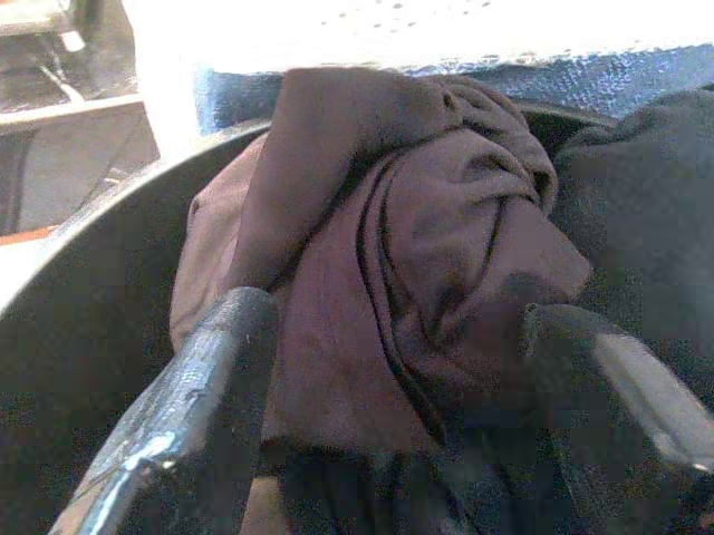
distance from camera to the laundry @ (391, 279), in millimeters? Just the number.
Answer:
120
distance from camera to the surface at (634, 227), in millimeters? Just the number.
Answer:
130
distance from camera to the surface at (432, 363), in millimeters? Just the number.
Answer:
117
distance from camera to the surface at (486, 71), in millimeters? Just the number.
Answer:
200
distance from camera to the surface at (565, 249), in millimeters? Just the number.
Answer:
113
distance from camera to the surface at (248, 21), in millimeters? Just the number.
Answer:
164
